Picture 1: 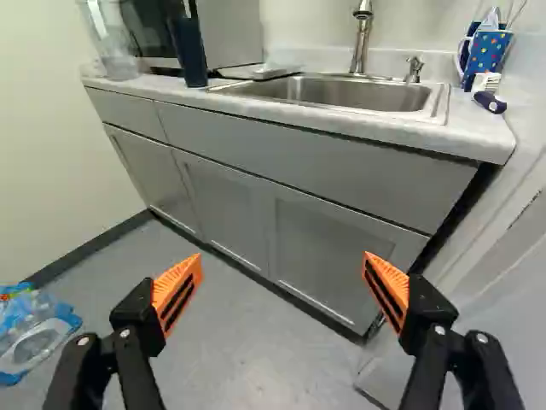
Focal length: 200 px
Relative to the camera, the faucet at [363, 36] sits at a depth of 66 cm.
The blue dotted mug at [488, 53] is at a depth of 50 cm.
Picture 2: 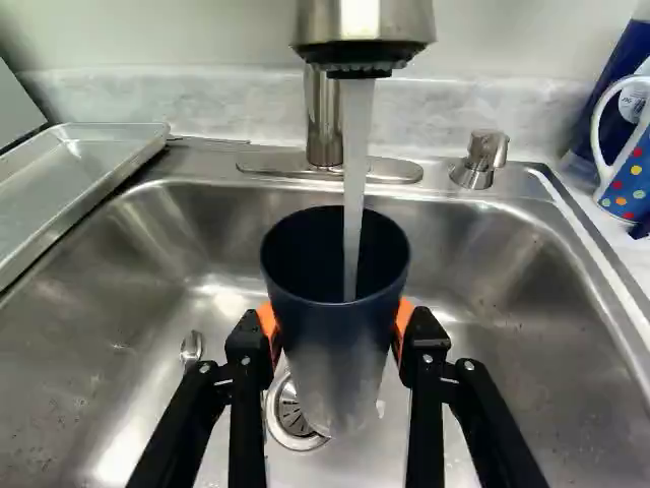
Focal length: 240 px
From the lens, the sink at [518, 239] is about 28 cm away.
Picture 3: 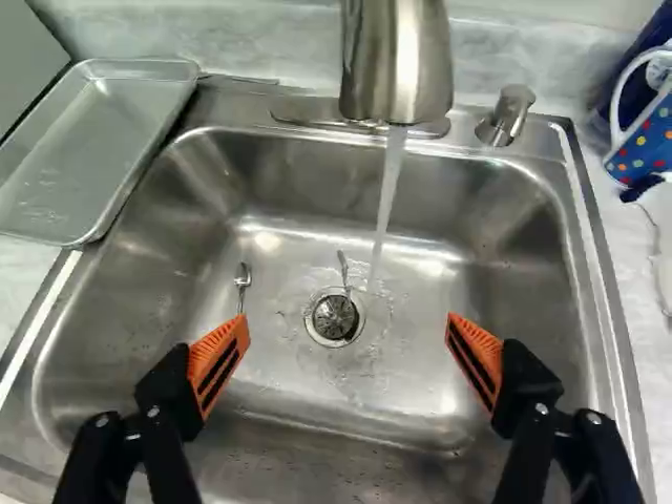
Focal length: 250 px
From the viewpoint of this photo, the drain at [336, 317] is 46 cm away.
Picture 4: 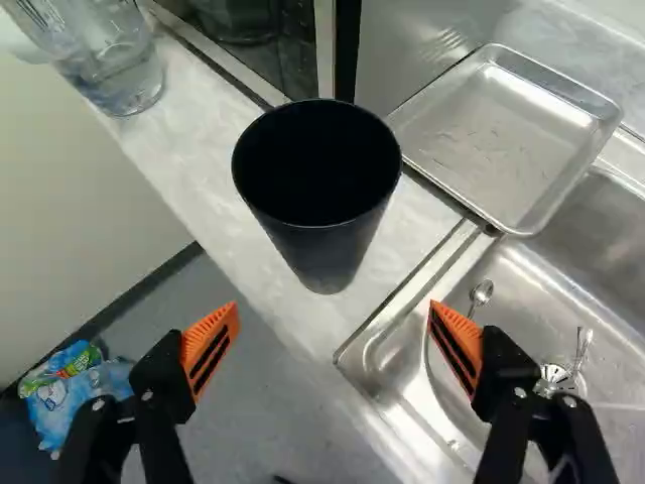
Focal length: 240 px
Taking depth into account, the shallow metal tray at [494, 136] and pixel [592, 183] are 16 cm apart.
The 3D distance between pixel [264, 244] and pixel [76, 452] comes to 22 cm.
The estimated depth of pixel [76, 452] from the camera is 8 cm.
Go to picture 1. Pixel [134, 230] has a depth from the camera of 130 cm.
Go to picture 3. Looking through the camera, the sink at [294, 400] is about 41 cm away.
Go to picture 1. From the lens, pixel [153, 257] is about 113 cm away.
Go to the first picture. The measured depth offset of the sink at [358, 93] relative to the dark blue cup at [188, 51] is 17 cm.
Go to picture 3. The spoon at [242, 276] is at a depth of 47 cm.
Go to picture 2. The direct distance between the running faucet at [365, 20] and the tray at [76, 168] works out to 49 cm.
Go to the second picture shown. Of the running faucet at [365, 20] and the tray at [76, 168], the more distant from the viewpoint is the tray.
